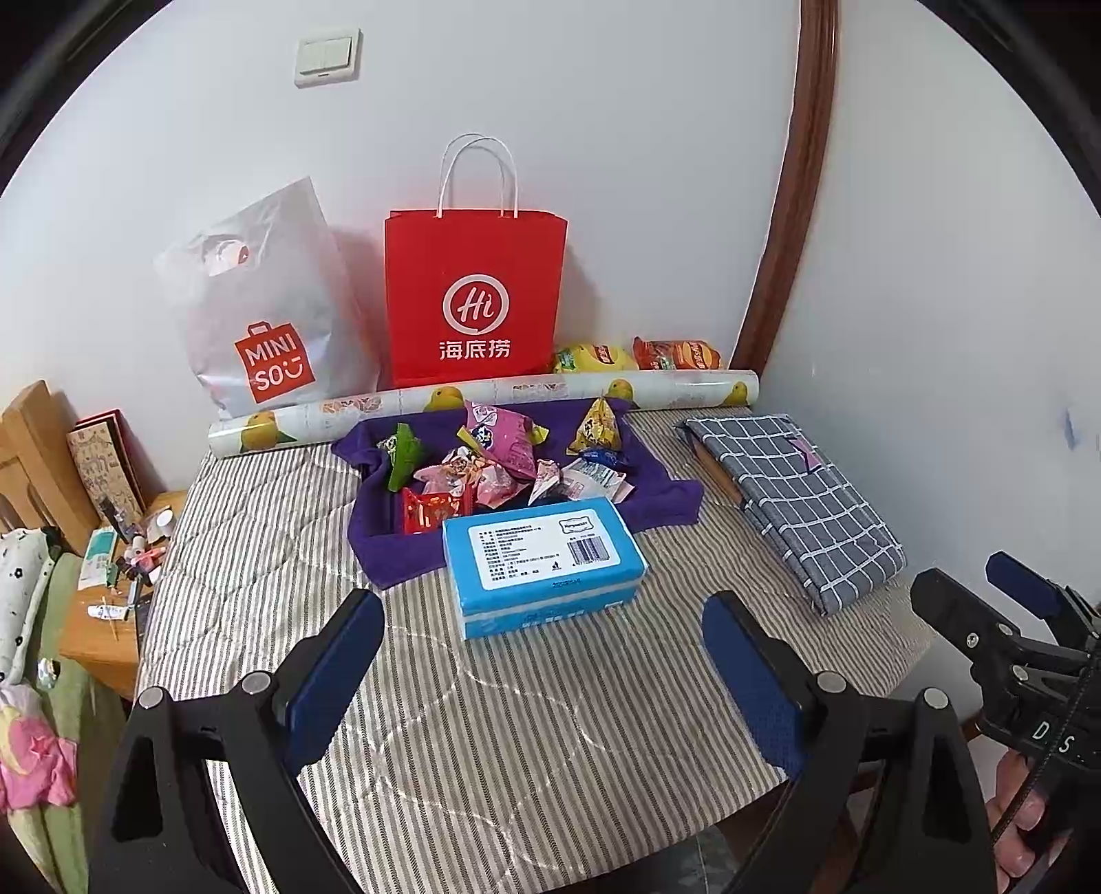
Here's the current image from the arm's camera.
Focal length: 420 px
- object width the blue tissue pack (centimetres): 9.9
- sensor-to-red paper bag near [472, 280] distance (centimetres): 47.6
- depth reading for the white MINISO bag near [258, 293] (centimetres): 35.9
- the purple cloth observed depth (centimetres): 34.8
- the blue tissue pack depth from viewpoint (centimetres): 32.3
